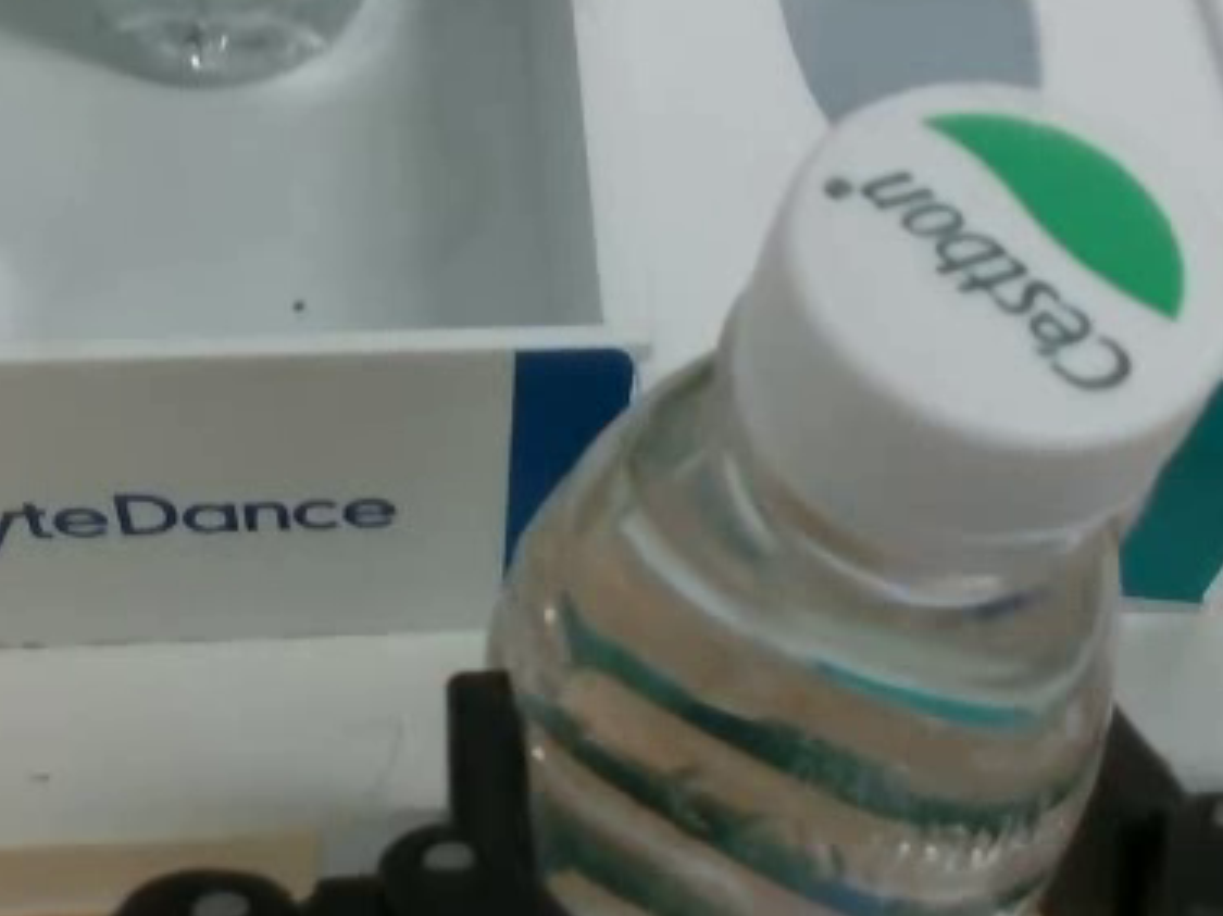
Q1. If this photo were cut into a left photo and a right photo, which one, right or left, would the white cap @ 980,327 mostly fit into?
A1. right

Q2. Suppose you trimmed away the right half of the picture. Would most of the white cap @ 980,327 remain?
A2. no

